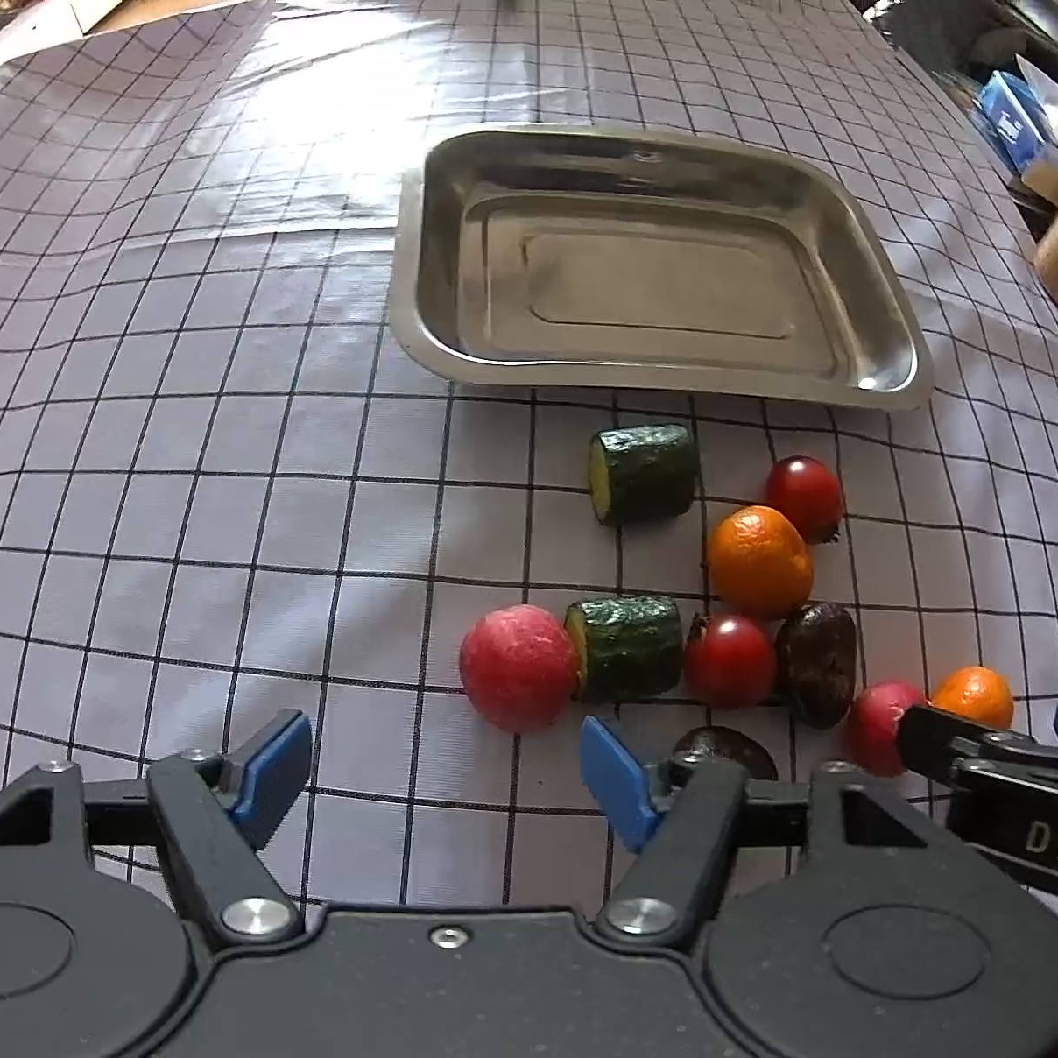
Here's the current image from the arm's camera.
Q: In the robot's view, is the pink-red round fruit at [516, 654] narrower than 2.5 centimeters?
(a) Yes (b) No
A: b
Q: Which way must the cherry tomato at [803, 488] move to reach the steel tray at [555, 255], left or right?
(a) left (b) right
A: a
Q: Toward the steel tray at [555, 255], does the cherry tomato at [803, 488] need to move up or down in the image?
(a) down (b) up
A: b
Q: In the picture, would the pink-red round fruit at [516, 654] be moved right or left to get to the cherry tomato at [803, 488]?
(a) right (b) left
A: a
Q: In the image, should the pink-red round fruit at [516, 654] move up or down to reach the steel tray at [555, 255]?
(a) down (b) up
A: b
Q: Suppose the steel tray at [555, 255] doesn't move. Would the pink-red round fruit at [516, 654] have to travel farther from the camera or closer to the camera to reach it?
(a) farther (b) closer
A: a
